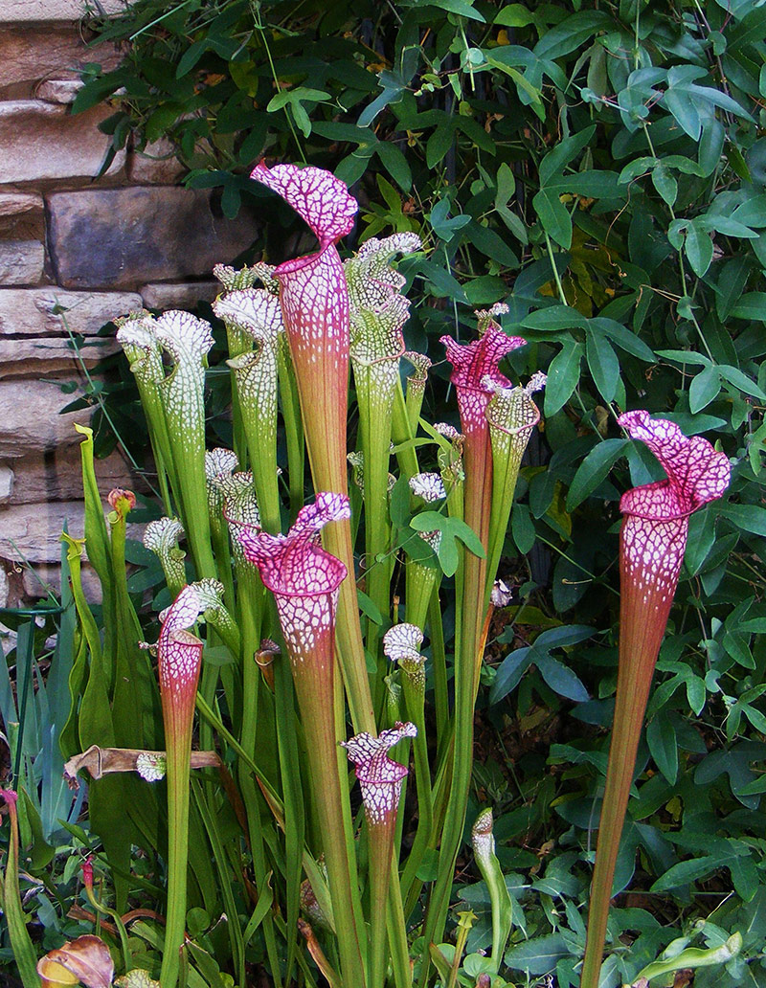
What is the distance between the camera and the curled leaf tip seen at <679, 467> (inches)? Round it. Digits only. Answer: 39
What is the distance between the camera and the pink pitcher plant seen at <476, 514> (inches)? Round it. Digits only. Answer: 47
What is the distance between the camera and the spot at pixel <123, 154> (inches)? Round it. Digits only. Answer: 70
What is the distance between the camera and the spot at pixel <326, 67> (inches)? Round it. Digits only. Answer: 59
What is the distance between the camera and the spot at pixel <318, 378> (inches)? Round it. Digits only. Answer: 40
What is the distance between the camera and the spot at pixel <320, 269> (inches)? Round it. Digits only. Answer: 39
